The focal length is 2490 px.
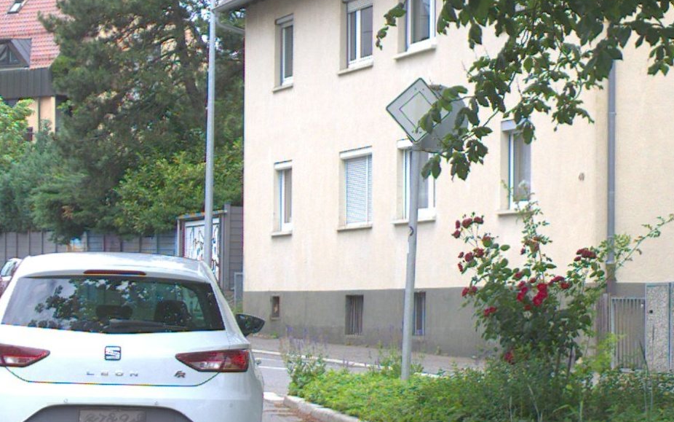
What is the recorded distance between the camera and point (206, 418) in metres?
13.3

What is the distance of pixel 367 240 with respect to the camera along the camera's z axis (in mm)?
45338

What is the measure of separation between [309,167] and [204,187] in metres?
8.28

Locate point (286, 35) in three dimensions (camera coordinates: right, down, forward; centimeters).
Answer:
(-103, -351, 5035)

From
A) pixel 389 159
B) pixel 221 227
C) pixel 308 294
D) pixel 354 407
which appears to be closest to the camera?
pixel 354 407

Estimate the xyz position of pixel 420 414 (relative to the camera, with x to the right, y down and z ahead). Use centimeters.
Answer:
(66, 160, 1983)

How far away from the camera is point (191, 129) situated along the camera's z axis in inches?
2295

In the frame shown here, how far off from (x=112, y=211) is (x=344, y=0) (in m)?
14.2

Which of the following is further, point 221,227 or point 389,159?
point 221,227

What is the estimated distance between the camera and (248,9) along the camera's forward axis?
166 feet

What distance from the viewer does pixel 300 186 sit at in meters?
49.5

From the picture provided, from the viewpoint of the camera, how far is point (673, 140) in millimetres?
35496

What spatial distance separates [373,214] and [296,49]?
18.1 feet

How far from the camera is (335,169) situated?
47.2 m

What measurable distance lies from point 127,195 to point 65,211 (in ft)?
7.17

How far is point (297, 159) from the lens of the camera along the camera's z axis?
49.4 m

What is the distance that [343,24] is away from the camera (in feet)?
154

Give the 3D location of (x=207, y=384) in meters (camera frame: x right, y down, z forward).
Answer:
(-0.69, 0.92, 13.30)

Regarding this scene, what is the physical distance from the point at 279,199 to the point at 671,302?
707 inches

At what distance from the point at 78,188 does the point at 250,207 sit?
29.8ft

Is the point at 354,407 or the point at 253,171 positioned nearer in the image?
the point at 354,407

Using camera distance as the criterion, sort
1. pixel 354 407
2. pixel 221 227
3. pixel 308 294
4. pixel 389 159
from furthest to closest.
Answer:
pixel 221 227
pixel 308 294
pixel 389 159
pixel 354 407
